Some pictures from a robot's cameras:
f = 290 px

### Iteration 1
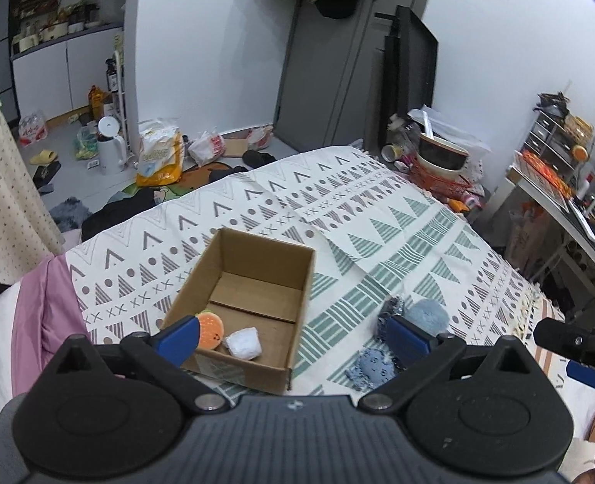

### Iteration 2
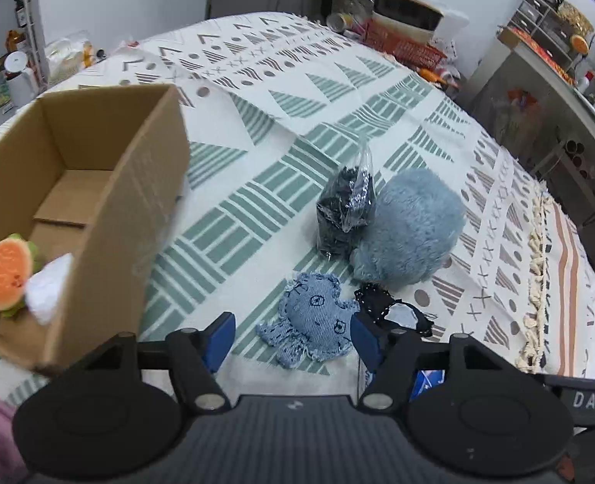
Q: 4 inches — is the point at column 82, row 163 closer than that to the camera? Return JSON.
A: {"value": false}
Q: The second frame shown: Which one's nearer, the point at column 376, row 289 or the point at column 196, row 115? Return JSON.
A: {"value": "point at column 376, row 289"}
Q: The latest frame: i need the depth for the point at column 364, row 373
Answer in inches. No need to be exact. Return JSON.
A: {"value_in": 7}
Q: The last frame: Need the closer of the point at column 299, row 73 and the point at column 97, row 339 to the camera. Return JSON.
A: {"value": "point at column 97, row 339"}
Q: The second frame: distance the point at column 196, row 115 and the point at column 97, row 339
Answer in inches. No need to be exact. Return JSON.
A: {"value_in": 10}
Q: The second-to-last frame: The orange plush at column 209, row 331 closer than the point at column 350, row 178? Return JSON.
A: {"value": true}
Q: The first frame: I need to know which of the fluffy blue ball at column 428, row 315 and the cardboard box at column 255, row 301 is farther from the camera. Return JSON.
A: {"value": "cardboard box"}
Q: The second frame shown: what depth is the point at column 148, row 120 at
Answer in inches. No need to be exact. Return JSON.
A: {"value_in": 6}
